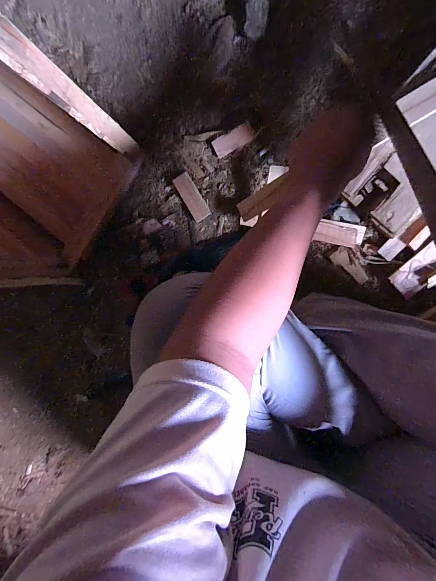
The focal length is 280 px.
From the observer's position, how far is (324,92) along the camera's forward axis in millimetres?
518

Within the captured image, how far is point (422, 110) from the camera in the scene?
13.44 inches

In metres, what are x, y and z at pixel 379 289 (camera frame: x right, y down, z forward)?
(0.296, -0.002, 0.518)

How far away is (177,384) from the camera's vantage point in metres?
0.217

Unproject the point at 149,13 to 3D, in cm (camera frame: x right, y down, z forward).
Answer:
(-13.0, -53.1, 54.2)

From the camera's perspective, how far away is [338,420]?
39.9cm

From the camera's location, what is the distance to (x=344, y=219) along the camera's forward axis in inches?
20.67

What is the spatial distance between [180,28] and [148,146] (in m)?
0.225

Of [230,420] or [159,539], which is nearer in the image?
[159,539]

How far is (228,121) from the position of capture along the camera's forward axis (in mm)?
536

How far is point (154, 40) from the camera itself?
1.802 ft

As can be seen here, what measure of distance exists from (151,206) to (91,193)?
4.95 inches

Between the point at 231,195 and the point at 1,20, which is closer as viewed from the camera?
the point at 1,20

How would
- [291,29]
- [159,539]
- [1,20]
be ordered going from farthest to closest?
1. [291,29]
2. [1,20]
3. [159,539]

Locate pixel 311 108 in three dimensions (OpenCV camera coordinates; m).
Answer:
(0.174, -0.339, 0.525)

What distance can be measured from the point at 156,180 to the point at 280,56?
0.318m

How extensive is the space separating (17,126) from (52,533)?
0.703 metres

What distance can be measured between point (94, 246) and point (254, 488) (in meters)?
0.518

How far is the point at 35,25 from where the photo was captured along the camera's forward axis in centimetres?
55.4

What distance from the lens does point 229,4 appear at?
510mm

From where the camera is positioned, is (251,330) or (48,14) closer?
(251,330)

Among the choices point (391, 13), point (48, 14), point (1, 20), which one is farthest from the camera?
point (48, 14)

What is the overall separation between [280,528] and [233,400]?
10.3cm
